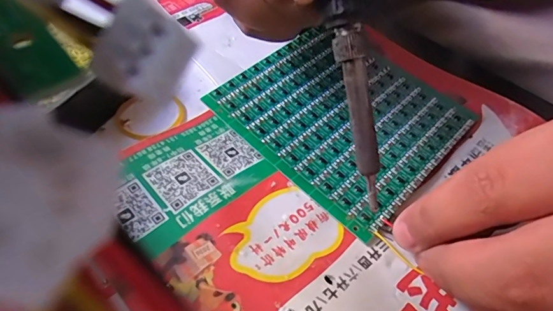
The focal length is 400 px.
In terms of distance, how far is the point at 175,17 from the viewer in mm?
244

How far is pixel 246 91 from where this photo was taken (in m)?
0.196

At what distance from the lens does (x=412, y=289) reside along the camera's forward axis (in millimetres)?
148

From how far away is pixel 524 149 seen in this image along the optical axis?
4.35 inches

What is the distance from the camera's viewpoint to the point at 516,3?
0.238 m

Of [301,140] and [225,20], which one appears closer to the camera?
[301,140]

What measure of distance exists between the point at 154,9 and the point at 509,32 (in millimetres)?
220

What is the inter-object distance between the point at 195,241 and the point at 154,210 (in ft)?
0.070

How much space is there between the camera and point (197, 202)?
16.0 cm

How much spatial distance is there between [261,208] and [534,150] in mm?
97

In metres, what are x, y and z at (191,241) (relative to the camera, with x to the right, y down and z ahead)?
(-0.032, 0.033, 0.151)

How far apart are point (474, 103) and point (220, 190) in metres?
0.139

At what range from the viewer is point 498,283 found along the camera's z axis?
0.344ft

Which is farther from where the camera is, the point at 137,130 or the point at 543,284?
the point at 137,130

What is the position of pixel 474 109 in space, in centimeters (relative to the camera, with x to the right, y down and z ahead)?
(10.2, -2.3, 20.6)

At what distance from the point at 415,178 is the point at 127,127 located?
13.4cm

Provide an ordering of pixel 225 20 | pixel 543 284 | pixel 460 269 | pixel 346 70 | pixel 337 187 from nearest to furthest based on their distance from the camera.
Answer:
pixel 543 284 → pixel 460 269 → pixel 346 70 → pixel 337 187 → pixel 225 20

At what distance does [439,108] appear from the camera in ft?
0.655

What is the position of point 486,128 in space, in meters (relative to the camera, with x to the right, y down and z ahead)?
(0.102, -0.013, 0.194)

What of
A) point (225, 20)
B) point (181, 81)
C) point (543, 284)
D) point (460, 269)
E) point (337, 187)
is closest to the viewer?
point (543, 284)

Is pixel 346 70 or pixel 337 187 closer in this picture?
pixel 346 70

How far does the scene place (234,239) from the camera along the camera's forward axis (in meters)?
0.152

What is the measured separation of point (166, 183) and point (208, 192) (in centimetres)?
1.8
